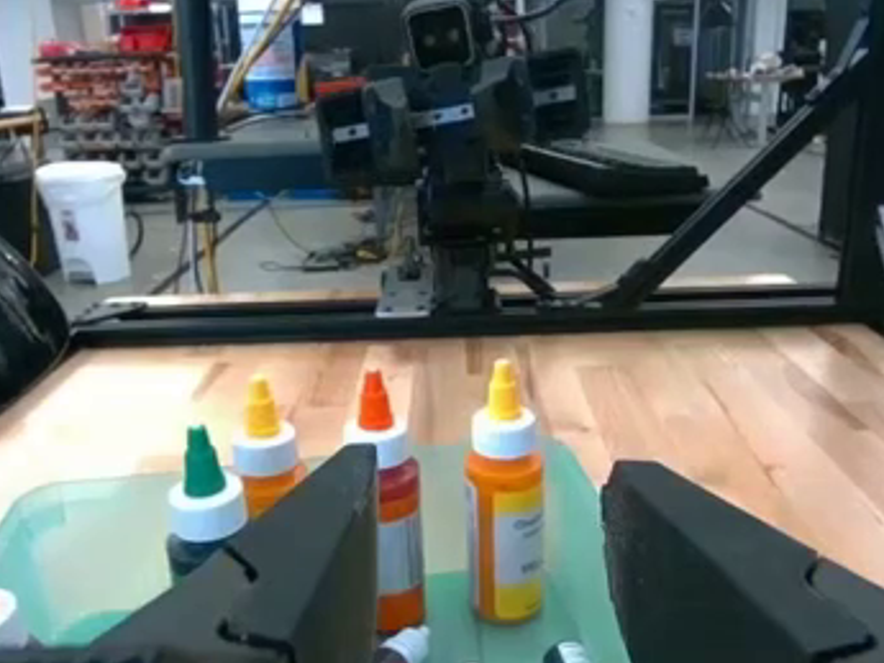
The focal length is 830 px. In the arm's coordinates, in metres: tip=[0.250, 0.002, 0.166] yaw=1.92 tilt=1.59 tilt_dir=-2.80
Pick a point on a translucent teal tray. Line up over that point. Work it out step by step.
Translucent teal tray: at (73, 551)
Spot straight below the gripper: below the image
Offset right in the image ≈ -0.177 m
Offset up in the image ≈ 0.228 m
Image right, in the arm's axes = (cos(yaw), sin(yaw)) = (cos(1.92), sin(1.92)) = (-0.342, 0.940)
Image up, in the arm's axes = (-sin(yaw), cos(yaw)) = (-0.940, -0.342)
Move = offset right · image right + offset up · image up = -0.177 · (-0.342, 0.940) + 0.228 · (-0.940, -0.342) = (-0.154, -0.244) m
Goal = tip + move = (0.250, 0.002) + (-0.154, -0.244) = (0.096, -0.242) m
Distance to move = √((-0.154)² + (-0.244)²) = 0.289 m
Lined up before the move (within 0.02 m)? 0.289 ≥ 0.02, so no
